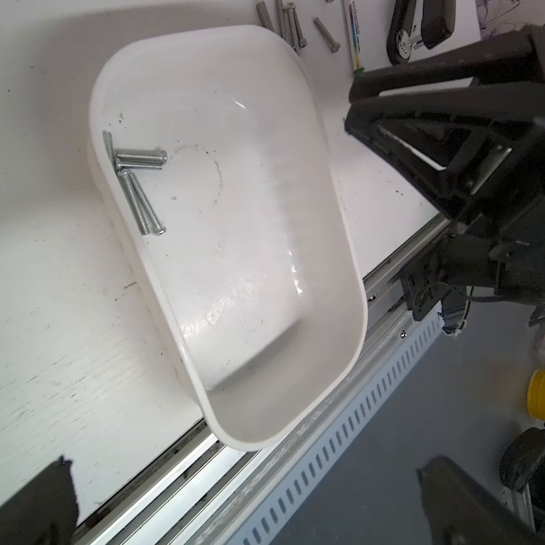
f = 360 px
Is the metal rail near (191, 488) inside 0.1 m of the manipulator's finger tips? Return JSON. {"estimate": false}
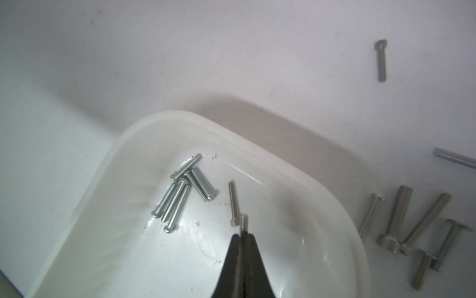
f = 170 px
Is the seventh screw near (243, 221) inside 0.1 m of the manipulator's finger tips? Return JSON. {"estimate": true}
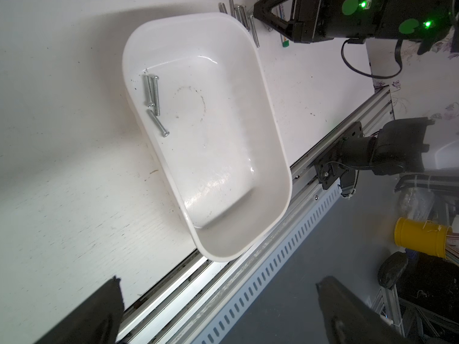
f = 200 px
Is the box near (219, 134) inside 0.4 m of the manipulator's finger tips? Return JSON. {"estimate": true}
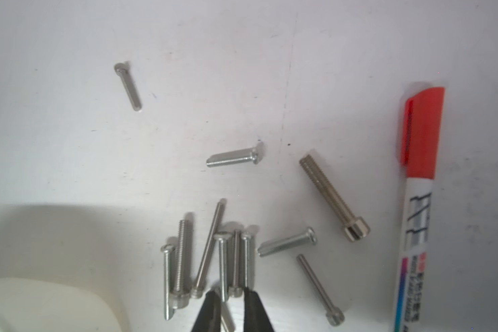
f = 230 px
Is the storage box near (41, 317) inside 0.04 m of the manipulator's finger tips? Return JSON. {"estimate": false}
